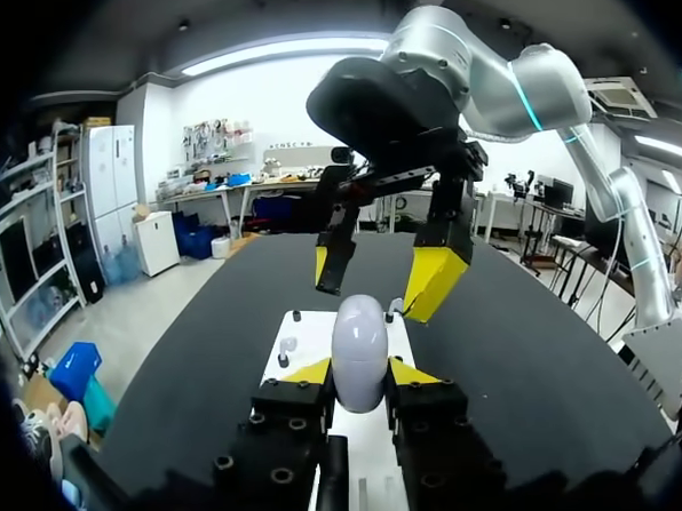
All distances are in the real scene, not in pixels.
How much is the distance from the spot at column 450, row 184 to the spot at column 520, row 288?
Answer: 15.8 inches
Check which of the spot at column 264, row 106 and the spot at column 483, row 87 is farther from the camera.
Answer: The spot at column 264, row 106
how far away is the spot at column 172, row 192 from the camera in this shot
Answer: 97.5 inches
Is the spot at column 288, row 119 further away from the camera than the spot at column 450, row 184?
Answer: Yep
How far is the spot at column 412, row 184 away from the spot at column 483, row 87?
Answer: 6.5 inches
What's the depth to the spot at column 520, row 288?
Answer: 14.9 inches
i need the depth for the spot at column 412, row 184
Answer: 6.9 inches
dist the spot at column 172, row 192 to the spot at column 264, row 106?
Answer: 63.3 inches
